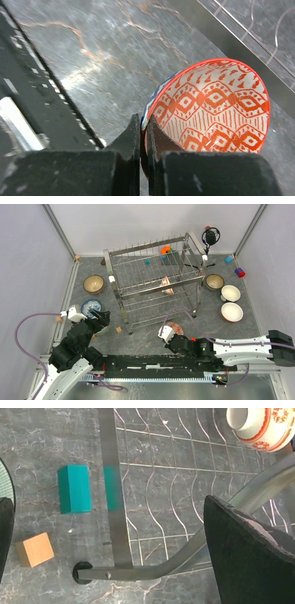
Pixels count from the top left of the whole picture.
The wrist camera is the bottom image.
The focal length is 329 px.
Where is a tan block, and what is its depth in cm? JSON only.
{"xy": [34, 549], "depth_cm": 30.3}
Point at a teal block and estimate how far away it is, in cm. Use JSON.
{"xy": [74, 488], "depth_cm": 34.4}
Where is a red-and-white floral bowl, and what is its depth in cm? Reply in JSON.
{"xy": [264, 413], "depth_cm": 44.8}
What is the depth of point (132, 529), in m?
0.40
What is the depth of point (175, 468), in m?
0.48
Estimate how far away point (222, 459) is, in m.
0.55
